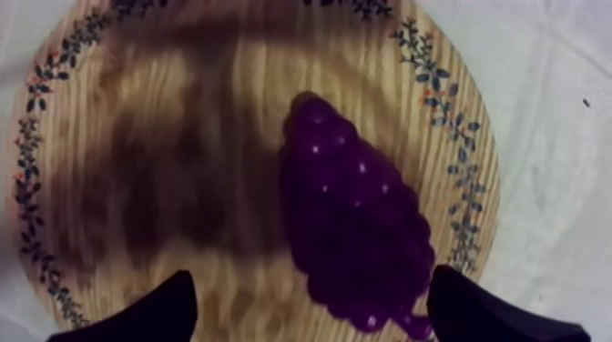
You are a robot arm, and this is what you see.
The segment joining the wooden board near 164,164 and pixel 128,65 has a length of sixty-five millimetres.
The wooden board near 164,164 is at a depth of two hundred four millimetres.
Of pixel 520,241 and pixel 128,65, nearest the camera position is pixel 128,65.
